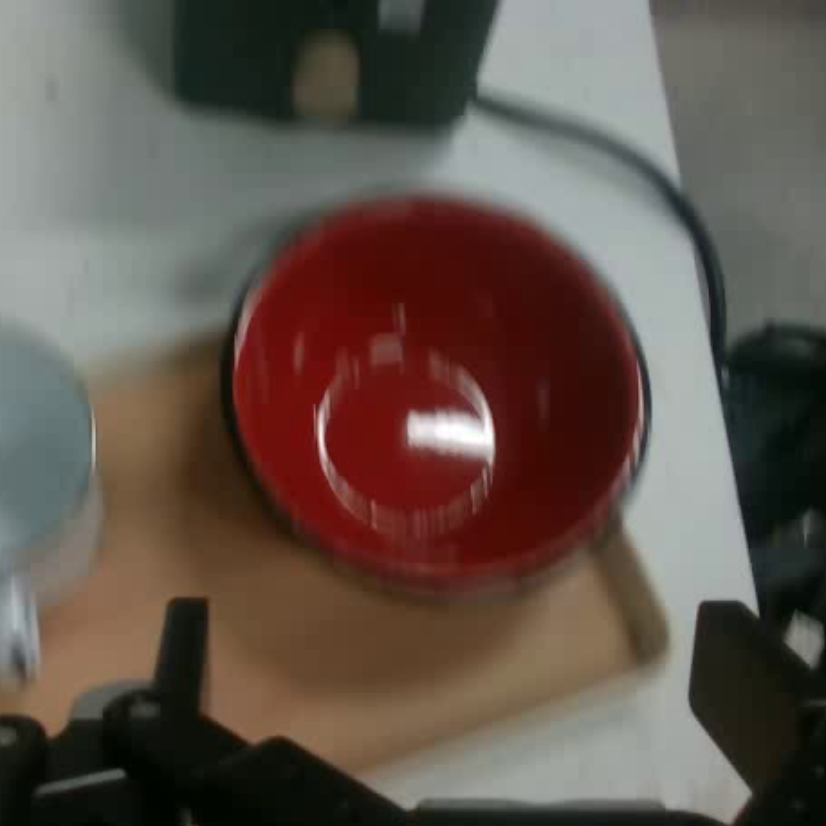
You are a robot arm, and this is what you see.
Where in the image can you see the tray?

(228, 632)

